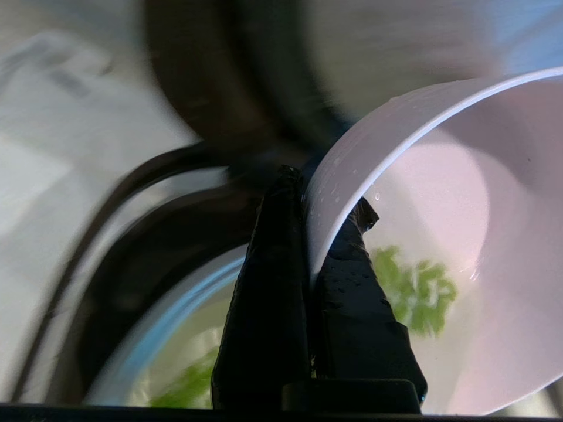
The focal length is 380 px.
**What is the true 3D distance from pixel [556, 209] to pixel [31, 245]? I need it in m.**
I get 0.335 metres.

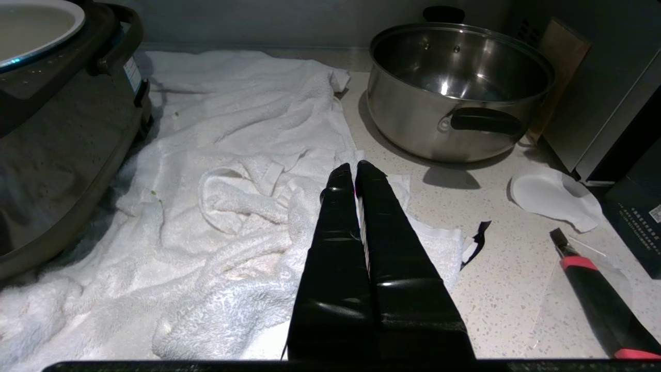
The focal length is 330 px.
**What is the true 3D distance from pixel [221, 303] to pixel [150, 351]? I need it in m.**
I get 0.066 metres.

